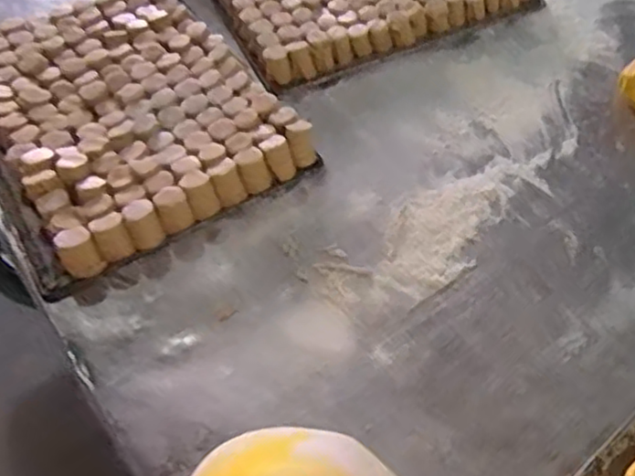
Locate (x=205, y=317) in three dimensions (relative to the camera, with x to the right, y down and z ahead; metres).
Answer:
(-0.109, 0.079, 0.747)

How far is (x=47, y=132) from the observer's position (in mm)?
879

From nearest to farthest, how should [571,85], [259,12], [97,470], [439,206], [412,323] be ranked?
1. [412,323]
2. [439,206]
3. [571,85]
4. [259,12]
5. [97,470]

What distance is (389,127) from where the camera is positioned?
2.907ft

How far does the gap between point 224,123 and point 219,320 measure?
24.9 centimetres

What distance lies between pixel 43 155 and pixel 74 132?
5.0 cm

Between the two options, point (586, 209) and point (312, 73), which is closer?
point (586, 209)

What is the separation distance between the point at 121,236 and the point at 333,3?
459 mm

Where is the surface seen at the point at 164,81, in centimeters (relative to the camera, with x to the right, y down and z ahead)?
(-19.0, -20.2, 91.5)

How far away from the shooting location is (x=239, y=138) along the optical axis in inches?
33.00

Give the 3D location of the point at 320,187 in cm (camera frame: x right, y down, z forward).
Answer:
(0.6, -6.2, 83.7)

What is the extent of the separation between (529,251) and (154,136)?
0.46 m

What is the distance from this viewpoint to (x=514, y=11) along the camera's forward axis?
996 mm

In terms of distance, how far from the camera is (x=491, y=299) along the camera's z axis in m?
0.71

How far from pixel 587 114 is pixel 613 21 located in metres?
0.20

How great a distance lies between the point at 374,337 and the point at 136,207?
0.957 ft

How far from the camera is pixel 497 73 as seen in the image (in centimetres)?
93.0

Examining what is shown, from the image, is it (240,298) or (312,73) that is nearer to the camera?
(240,298)

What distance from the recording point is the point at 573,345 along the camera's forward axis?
2.195 ft

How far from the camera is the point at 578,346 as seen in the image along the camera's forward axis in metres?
0.67

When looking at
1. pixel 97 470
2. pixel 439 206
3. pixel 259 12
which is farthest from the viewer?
pixel 97 470

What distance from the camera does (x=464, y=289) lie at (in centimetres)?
72.8

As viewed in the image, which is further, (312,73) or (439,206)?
(312,73)
